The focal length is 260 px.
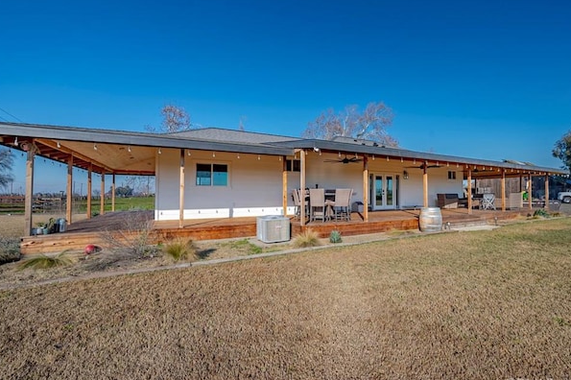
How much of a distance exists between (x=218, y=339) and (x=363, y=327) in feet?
4.78

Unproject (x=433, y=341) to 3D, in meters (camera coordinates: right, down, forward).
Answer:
(1.39, 1.41, 2.45)

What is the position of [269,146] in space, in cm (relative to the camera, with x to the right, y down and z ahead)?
(-49, -136, 823)

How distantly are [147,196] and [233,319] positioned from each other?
105ft

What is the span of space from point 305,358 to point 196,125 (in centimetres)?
2452

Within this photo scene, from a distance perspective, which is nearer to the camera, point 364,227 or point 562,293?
point 562,293

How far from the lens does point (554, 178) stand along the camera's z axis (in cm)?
2816

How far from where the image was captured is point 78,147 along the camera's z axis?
7.29 metres

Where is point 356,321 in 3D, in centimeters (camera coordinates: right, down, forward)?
(77, 142, 285)

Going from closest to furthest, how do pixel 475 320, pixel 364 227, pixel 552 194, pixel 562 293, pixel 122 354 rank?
pixel 122 354 < pixel 475 320 < pixel 562 293 < pixel 364 227 < pixel 552 194

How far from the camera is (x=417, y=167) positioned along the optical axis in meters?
13.7

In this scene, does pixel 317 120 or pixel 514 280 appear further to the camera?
pixel 317 120

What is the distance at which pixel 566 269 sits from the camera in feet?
14.8

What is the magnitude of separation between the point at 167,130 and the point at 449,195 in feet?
72.1

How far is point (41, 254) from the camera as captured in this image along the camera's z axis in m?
6.05

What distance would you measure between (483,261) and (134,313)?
19.6 feet

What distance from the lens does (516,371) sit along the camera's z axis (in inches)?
78.9

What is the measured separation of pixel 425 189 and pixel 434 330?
27.7 feet

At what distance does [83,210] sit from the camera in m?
16.5

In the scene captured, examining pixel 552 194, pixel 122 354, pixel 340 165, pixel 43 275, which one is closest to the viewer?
pixel 122 354

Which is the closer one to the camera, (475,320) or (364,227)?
(475,320)

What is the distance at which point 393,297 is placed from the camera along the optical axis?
345 centimetres

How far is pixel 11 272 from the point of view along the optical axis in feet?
16.0
